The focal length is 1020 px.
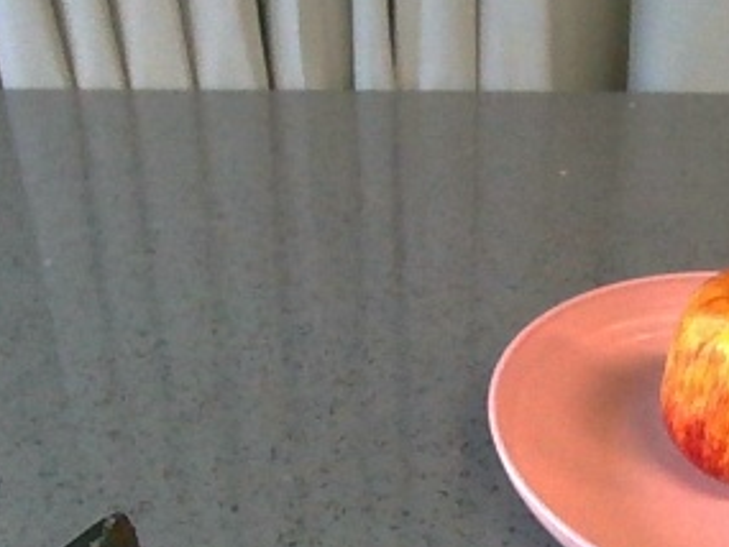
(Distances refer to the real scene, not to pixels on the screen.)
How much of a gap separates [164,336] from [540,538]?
0.195m

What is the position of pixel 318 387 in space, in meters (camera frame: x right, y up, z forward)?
(-0.017, -0.044, 0.400)

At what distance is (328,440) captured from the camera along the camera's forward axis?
1.205 feet

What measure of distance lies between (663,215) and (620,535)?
266 millimetres

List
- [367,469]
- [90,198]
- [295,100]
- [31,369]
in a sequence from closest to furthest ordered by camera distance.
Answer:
[367,469] → [31,369] → [90,198] → [295,100]

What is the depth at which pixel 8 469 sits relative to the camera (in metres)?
0.364

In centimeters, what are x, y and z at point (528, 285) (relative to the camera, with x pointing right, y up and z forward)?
(7.6, -0.5, 46.7)

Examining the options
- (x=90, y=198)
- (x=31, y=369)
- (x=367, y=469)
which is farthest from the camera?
(x=90, y=198)

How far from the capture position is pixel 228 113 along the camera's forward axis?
696 millimetres

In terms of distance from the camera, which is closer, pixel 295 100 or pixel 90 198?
pixel 90 198

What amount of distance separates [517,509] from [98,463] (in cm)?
14.7

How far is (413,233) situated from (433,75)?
0.777 feet

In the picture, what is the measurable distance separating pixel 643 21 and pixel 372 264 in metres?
0.335

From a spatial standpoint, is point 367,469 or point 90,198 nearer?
point 367,469

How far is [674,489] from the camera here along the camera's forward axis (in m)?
0.327

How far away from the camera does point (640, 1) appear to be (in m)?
0.703

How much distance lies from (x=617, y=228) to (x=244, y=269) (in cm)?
19.0

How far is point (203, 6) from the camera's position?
71.5cm

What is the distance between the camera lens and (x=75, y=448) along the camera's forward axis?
0.373m

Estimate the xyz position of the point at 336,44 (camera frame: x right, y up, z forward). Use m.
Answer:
(-0.018, 0.161, 0.734)

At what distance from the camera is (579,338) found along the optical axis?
387mm

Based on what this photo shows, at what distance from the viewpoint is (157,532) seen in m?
0.329
